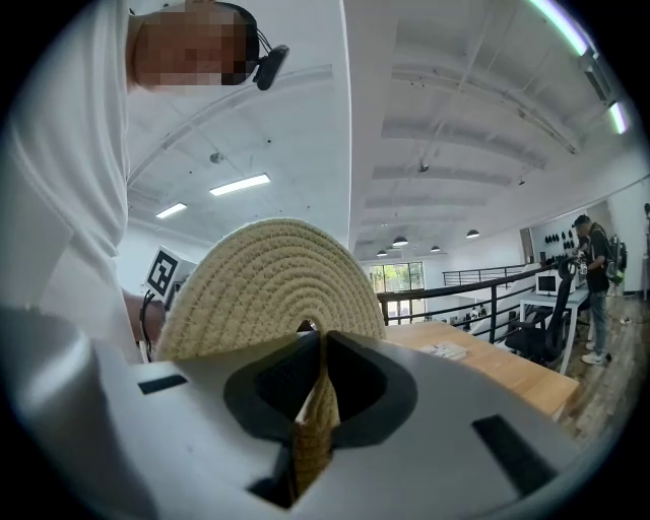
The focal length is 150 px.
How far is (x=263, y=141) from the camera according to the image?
7.515 ft

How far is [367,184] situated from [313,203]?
3.71 meters

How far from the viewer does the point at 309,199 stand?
468.9 cm

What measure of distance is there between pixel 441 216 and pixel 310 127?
6.42m

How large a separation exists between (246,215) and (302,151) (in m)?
3.68

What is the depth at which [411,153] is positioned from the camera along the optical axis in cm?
271.2

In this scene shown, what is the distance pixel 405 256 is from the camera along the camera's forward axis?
22.806 ft

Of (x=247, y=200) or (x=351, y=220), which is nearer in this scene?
(x=351, y=220)

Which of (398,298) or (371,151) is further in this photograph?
(398,298)

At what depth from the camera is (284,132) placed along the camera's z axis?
7.122ft

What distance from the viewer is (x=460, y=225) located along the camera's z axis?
578.4cm

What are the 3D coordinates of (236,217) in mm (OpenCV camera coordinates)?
(-3363, -1547, 5378)

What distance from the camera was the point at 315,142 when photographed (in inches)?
97.99

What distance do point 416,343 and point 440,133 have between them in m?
3.39

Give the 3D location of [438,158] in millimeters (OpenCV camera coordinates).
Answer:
(2730, -2350, 2759)

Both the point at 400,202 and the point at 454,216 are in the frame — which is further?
the point at 454,216

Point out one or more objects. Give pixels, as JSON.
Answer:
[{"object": "lid", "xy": [271, 288]}]

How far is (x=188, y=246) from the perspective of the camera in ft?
14.37
